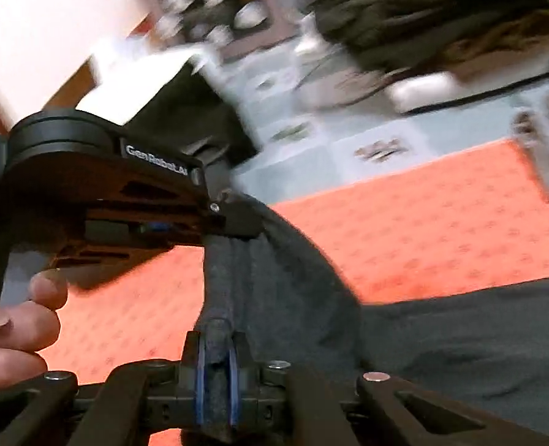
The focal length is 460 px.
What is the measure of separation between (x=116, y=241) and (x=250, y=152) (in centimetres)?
38.5

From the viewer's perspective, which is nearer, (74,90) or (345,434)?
(345,434)

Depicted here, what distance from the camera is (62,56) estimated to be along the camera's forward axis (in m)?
1.080

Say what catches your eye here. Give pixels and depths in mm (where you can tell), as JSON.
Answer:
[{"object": "orange cloth", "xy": [442, 220], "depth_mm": 375}, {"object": "dark grey garment", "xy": [533, 348]}]

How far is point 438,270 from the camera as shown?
0.338 m

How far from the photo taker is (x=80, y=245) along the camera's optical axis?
0.596ft

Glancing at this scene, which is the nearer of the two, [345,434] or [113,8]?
[345,434]

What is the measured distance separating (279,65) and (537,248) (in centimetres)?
60.2

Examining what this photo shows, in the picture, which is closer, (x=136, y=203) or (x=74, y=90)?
(x=136, y=203)

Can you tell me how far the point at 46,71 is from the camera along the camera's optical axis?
1.099 metres

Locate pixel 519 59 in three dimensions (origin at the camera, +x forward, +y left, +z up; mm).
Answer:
(459, -295, 192)

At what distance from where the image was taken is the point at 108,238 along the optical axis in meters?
0.194

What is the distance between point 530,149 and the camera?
0.377 metres

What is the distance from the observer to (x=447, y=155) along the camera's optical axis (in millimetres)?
436

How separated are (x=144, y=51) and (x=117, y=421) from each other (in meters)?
0.965

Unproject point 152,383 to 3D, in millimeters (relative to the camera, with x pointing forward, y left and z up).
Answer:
(91, 25, -34)

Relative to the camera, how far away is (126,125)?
595 millimetres

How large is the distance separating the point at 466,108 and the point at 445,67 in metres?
0.054
